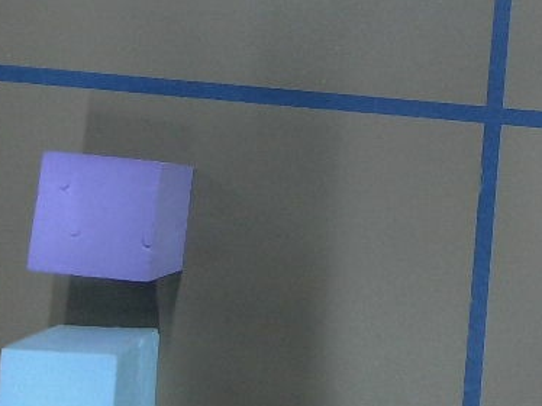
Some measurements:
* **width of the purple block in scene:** 80 mm.
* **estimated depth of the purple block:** 335 mm.
